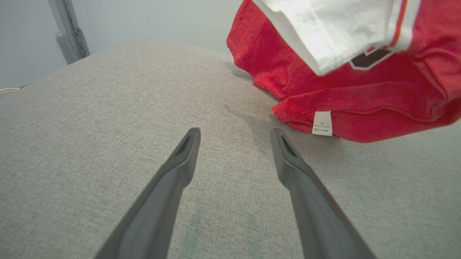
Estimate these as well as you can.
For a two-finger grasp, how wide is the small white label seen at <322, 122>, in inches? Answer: Maybe 0.7 inches.
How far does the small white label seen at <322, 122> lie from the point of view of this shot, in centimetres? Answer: About 19.4 centimetres.
